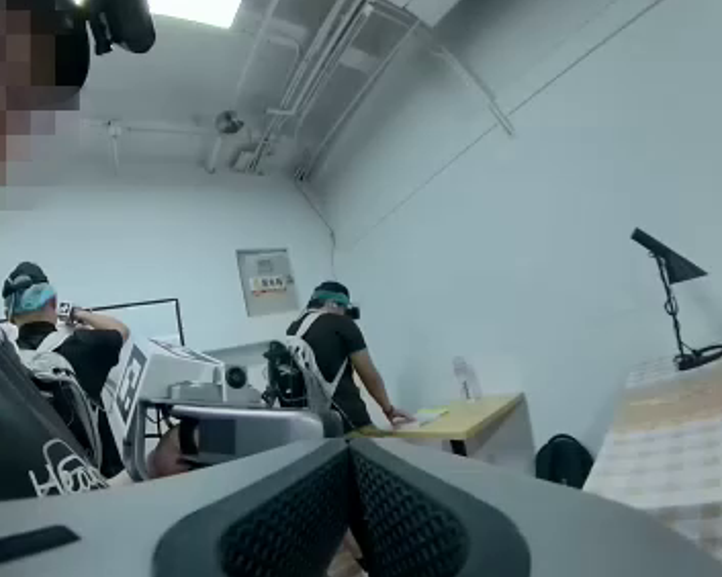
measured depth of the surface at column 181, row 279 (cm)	206
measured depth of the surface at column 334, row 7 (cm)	152
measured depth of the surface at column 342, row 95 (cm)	232
